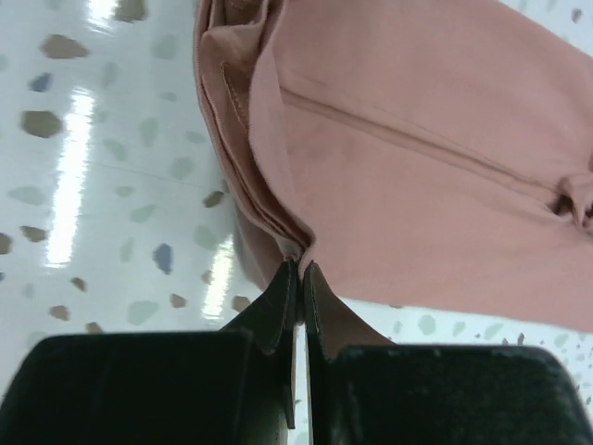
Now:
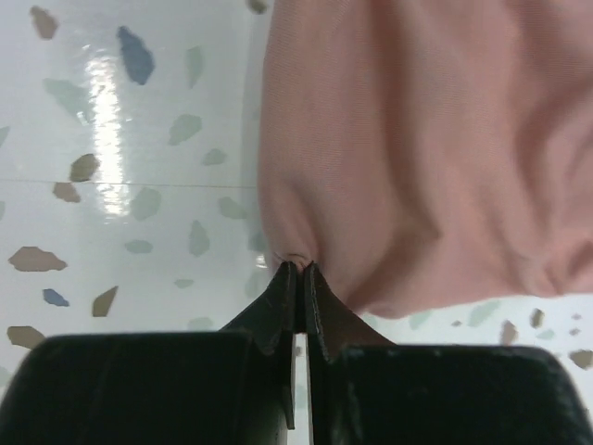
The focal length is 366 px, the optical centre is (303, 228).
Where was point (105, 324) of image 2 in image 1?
hidden
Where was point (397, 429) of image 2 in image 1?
on the gripper
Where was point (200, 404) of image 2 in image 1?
on the gripper
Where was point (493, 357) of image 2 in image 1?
on the gripper
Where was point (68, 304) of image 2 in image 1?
hidden
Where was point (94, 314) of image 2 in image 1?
hidden
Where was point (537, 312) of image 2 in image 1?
[522, 335]
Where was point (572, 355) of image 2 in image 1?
hidden
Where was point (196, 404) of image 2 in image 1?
on the gripper
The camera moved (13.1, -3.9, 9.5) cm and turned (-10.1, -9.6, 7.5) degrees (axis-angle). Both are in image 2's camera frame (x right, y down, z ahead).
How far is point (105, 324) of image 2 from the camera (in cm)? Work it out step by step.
In image 1: hidden, so can't triangulate
Depth ≈ 16.8 cm
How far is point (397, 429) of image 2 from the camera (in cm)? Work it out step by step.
In image 1: it moves with the camera, so can't triangulate
Depth ≈ 2.9 cm
